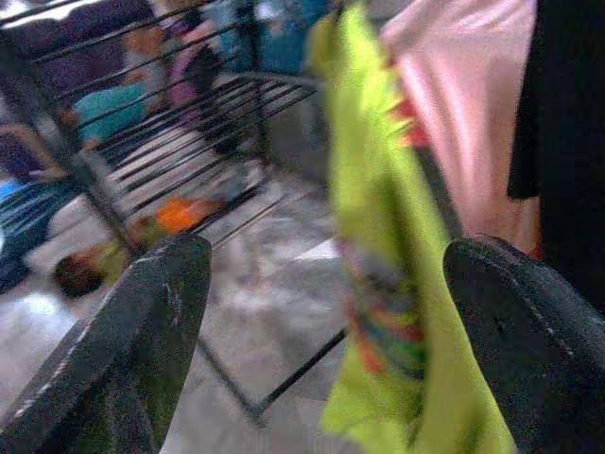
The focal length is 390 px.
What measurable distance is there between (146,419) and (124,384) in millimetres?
11

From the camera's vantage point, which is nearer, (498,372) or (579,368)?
(579,368)

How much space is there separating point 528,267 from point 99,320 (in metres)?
0.077

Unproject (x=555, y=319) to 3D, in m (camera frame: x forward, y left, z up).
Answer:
(0.063, -0.041, -0.015)

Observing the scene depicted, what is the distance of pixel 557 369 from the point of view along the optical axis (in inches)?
2.39

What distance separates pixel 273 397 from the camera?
79.9cm

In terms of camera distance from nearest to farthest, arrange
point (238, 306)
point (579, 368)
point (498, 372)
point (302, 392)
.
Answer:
point (579, 368)
point (498, 372)
point (302, 392)
point (238, 306)

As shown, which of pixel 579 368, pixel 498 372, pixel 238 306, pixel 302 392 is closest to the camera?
pixel 579 368

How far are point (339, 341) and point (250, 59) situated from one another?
772 mm

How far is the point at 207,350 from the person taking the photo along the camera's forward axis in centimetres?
73.6

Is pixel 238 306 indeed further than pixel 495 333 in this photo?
Yes

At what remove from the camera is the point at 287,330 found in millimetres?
933

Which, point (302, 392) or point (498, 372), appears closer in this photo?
point (498, 372)

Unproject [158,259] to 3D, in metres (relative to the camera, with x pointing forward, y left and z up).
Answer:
(0.074, 0.029, -0.007)

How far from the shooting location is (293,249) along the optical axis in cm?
114.0

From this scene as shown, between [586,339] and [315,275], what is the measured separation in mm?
992

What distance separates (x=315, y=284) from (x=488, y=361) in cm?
94.7

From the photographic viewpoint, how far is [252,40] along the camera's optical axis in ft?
3.367

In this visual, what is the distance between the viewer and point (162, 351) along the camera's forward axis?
2.69 inches

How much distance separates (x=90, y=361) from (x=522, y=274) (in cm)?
7.4

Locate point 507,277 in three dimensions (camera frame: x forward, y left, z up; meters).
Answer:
(0.073, -0.038, -0.010)

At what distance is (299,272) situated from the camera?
1063mm

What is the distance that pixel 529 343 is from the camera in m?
0.067
